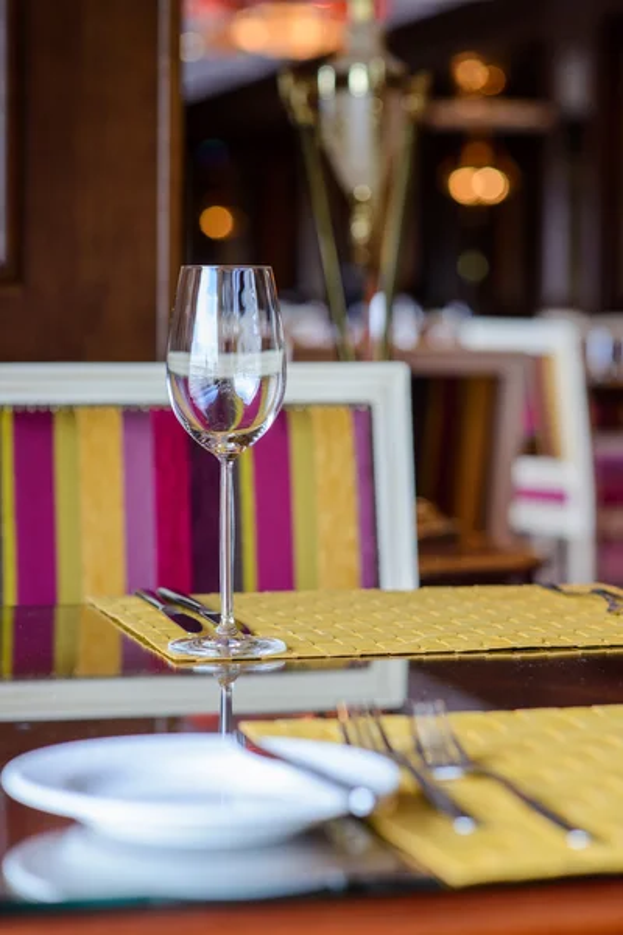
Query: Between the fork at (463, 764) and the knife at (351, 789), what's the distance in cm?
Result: About 9.6 cm.
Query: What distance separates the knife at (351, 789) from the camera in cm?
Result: About 111.2 cm.
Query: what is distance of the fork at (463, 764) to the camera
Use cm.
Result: About 119.0 cm.
